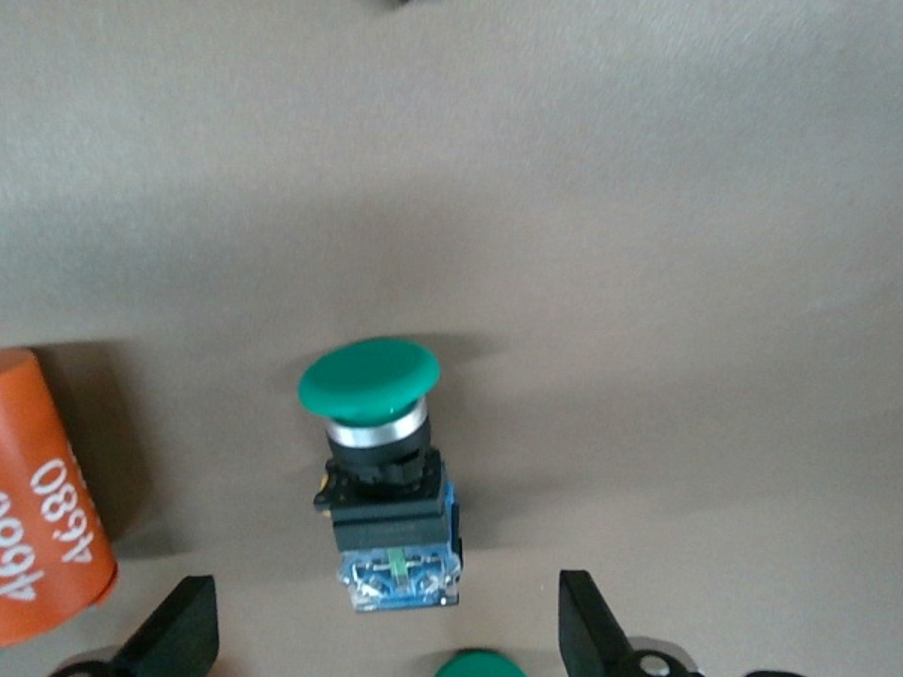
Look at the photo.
The orange cylinder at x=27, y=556 is located 10 cm from the end effector's fingertips.
In the camera picture, the jaws need to travel toward the green-capped button at x=365, y=383 by going up.
